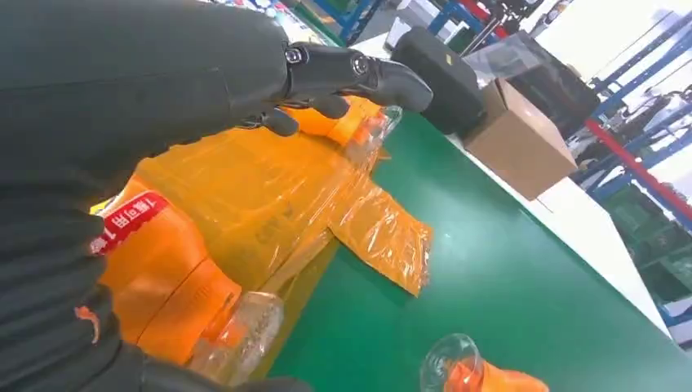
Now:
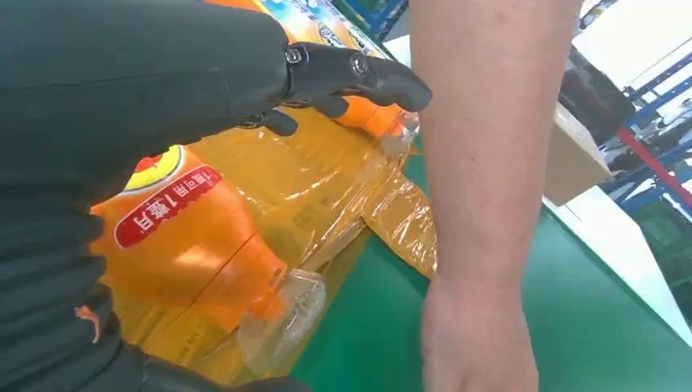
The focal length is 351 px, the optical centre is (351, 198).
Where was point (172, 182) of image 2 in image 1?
[111, 213]
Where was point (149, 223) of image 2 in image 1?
hidden
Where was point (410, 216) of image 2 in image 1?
[379, 222]
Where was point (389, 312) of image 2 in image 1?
[359, 322]
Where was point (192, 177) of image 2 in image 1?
[134, 206]
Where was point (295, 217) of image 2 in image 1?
[258, 233]
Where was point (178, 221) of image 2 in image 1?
[118, 253]
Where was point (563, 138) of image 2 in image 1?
[530, 134]
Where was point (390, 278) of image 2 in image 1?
[359, 288]
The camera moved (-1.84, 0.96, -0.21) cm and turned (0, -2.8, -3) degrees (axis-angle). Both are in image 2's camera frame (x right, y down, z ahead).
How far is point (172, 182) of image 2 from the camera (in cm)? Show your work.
Match in image 1: (111, 213)
Lens distortion: small
Without the rotation = (111, 213) rotated by (0, 2.8, 3) degrees = (135, 201)
Disparity in x = 135 - 172 = -37 px
Pixels from centre = 135 - 351 = -216 px
Depth = (focal length * move right - pixels from centre * move ahead) / disparity = (351 * (-1.84) - (-216) * (-0.21)) / (-37) = (-645.84 - 45.36) / (-37) = -691.2 / (-37) = 18.7 cm
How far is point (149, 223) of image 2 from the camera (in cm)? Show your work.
Match in image 1: hidden, so can't triangulate
Estimated depth ~ 16.4 cm
